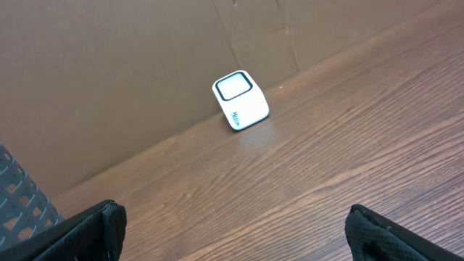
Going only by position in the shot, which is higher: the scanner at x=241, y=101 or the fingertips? the scanner at x=241, y=101
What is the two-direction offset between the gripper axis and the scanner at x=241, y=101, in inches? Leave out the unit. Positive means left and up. [-0.6, -3.4]
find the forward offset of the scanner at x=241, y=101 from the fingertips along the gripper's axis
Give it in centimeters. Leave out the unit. 39.1
